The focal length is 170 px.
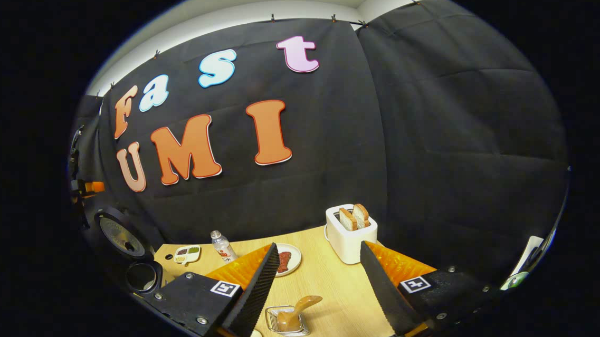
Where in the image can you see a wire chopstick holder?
[288, 320]

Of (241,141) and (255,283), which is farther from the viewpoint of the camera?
(241,141)

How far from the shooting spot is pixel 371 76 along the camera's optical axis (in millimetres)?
702

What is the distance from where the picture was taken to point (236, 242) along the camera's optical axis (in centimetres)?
71.2

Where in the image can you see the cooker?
(141, 276)

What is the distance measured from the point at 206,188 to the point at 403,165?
932 mm

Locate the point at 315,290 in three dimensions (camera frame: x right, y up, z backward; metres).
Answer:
(0.035, -0.409, -0.371)

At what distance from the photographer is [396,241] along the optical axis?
77.0 cm

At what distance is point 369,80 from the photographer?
70.3 centimetres

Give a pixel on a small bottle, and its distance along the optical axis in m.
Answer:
(222, 246), 0.492 m

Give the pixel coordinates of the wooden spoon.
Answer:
(303, 305)

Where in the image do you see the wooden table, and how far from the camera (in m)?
(335,293), 0.344 m

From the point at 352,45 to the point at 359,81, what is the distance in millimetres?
275

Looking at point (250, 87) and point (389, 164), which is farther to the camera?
point (389, 164)

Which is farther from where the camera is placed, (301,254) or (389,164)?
(389,164)

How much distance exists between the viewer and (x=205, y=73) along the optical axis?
580mm

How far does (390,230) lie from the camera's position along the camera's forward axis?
81.2cm

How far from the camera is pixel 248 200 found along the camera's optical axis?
73.7 centimetres

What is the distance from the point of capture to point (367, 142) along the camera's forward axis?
763 mm

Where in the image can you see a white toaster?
[350, 234]

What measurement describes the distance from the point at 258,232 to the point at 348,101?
2.763 feet

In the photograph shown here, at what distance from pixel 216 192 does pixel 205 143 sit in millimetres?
255

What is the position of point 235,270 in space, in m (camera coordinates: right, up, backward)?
(-0.047, -0.079, -0.090)
